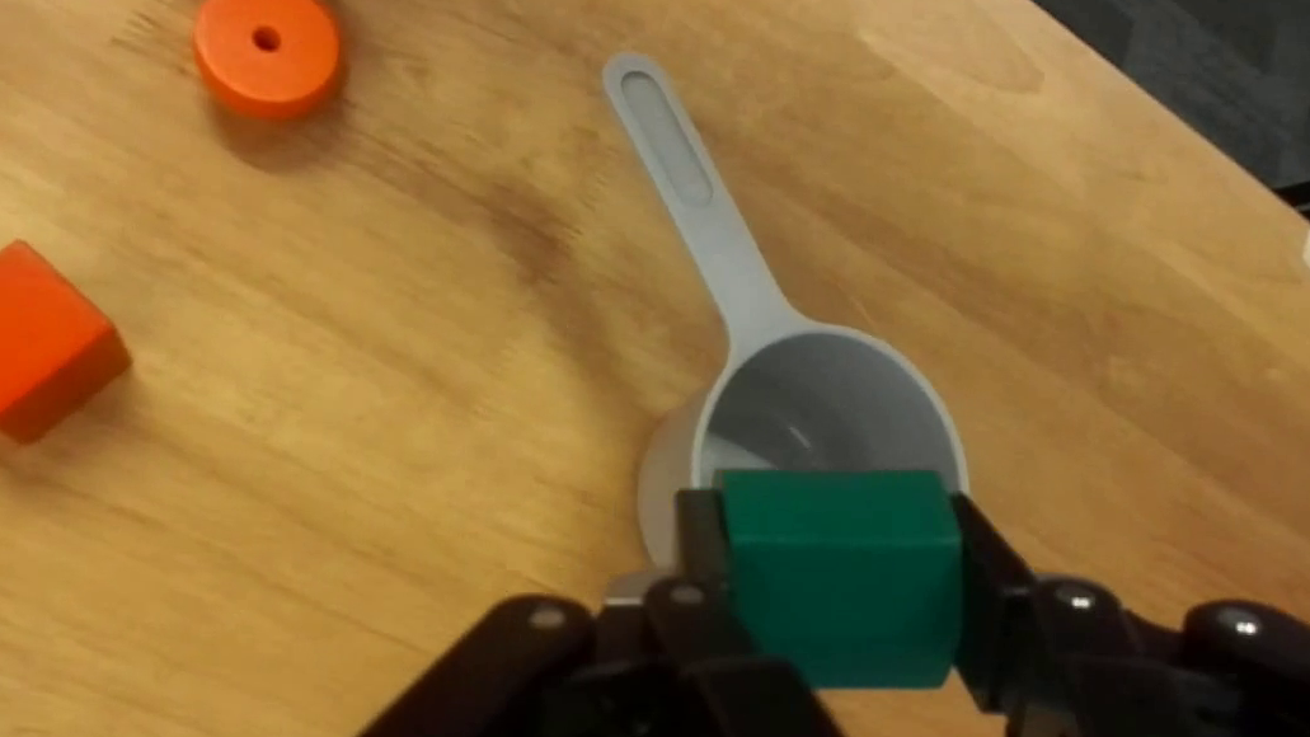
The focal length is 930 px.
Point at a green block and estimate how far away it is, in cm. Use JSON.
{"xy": [843, 536], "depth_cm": 15.1}
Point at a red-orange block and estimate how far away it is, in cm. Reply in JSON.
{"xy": [6, 336], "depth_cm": 20.1}
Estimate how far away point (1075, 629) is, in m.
0.118
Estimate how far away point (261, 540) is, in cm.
24.5
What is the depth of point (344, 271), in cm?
26.4
